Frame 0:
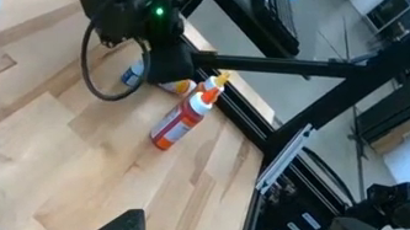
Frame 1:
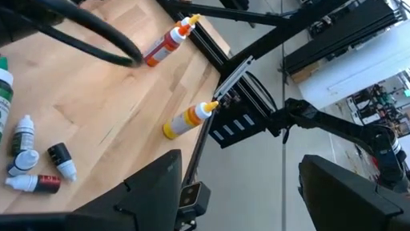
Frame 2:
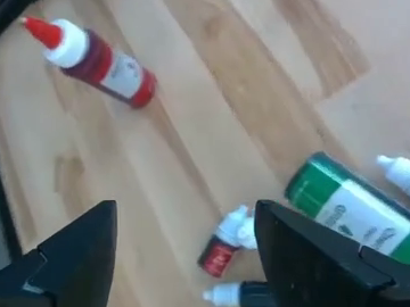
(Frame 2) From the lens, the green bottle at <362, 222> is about 0.19 m away.
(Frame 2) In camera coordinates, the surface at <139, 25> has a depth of 0.32 m.
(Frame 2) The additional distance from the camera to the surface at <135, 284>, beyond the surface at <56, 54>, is 0.06 m.
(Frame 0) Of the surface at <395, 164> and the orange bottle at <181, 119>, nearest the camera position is the orange bottle at <181, 119>.
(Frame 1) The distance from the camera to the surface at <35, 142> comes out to 0.32 m.
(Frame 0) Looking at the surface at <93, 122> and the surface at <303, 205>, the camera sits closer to the surface at <93, 122>.
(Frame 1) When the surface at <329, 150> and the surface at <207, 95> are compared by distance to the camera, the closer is the surface at <207, 95>.
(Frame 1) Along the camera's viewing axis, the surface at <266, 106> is 0.81 m out.
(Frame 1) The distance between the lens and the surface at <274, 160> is 2.53 m.
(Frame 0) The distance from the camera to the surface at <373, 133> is 3.76 m.
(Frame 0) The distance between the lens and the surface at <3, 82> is 0.43 m.
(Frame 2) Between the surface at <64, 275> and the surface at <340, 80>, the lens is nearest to the surface at <64, 275>.
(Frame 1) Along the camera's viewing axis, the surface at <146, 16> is 0.59 m out.
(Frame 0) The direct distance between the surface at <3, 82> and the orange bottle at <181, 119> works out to 0.21 m.
